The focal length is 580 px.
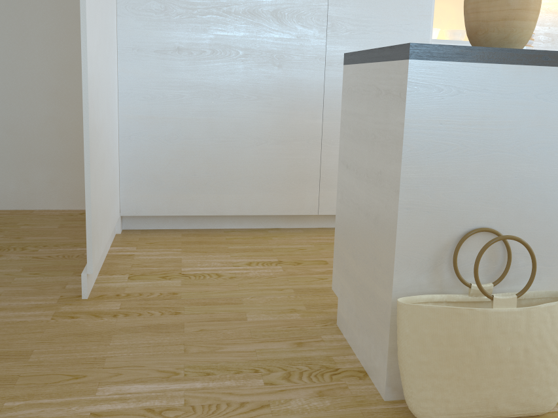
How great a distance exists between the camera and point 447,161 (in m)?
1.46

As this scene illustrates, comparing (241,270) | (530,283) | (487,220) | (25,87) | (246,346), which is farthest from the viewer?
(25,87)

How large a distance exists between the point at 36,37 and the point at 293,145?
1.68 metres

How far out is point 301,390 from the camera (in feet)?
5.36

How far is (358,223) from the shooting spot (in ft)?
5.93

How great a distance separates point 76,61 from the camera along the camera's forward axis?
3.52 meters

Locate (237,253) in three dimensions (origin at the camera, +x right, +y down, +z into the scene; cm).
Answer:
(-21, 22, 288)

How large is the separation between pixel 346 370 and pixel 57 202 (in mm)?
2558

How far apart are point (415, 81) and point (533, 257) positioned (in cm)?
53

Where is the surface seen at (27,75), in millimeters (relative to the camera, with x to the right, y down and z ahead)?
(-1507, -802, 3490)

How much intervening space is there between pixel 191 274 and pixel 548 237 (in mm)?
1513

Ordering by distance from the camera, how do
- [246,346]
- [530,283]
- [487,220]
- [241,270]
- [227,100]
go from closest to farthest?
[530,283] < [487,220] < [246,346] < [241,270] < [227,100]

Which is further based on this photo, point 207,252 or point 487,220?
point 207,252

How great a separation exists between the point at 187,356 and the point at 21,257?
4.32 feet

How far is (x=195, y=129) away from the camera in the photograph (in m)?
3.12

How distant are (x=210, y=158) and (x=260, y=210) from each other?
1.33 ft

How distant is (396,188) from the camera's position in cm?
149

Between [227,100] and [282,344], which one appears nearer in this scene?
[282,344]

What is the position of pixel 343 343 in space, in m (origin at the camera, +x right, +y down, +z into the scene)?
(0.21, 0.44, 1.93)

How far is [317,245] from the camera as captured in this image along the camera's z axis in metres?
3.06

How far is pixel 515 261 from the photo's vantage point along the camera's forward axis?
1559 millimetres

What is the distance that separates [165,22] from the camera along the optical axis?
2.98m

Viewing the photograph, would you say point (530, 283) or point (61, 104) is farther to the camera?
point (61, 104)
